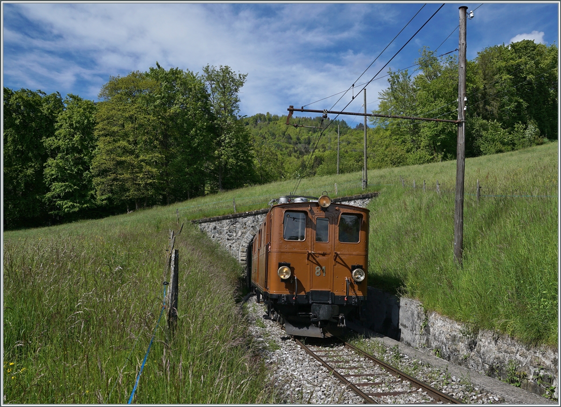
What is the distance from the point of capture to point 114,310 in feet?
15.1

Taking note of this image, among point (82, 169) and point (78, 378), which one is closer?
point (78, 378)

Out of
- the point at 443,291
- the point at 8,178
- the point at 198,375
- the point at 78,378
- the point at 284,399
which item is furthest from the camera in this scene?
the point at 8,178

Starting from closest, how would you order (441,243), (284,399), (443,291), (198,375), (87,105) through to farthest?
(198,375) < (284,399) < (443,291) < (441,243) < (87,105)

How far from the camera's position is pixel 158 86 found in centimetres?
4381

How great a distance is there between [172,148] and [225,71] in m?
11.8

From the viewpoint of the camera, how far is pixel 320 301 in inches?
356

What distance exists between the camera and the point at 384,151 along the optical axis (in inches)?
2127

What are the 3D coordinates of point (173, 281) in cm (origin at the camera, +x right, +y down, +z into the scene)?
(-145, 106, 483)

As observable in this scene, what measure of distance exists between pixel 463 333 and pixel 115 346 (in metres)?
6.67

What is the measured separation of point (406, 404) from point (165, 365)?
332 cm

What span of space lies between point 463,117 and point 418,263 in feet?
14.0

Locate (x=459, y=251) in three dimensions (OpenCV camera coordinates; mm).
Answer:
(4686, 1252, 9352)

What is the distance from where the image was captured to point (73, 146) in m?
38.1

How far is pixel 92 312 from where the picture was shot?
4.62 metres

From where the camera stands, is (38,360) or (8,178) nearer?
(38,360)

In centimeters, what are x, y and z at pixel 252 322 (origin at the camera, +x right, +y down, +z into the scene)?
(-88, 371, 1116)

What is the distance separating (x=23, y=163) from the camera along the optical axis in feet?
120

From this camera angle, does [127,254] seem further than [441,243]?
No

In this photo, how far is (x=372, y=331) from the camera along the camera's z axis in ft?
36.0

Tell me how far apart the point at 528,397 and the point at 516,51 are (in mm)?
57129

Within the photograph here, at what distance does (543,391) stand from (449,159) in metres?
44.2

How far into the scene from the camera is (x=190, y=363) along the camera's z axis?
389 cm
